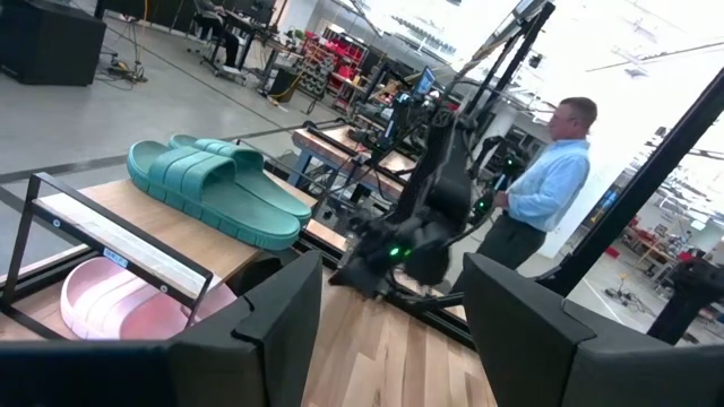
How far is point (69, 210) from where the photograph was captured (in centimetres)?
37.7

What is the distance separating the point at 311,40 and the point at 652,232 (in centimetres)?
484.7

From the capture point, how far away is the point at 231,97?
4.76 metres

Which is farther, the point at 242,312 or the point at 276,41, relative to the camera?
the point at 276,41

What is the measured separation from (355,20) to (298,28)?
79.7cm

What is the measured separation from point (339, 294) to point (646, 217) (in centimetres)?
487.0

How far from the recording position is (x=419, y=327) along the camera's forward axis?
2.617 feet

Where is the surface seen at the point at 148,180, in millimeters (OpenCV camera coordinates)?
(-277, -33, 466)

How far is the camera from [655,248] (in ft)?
13.95

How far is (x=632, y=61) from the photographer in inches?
158.76

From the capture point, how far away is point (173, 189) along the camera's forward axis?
0.46m

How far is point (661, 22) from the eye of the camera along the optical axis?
388.0 centimetres

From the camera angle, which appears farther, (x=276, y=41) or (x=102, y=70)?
(x=276, y=41)

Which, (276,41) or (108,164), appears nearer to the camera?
(108,164)

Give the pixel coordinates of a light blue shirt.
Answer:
(543, 193)

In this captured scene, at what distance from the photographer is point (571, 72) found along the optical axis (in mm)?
4313

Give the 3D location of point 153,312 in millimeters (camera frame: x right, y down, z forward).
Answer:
(-265, 133, 455)

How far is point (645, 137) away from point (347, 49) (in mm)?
3685
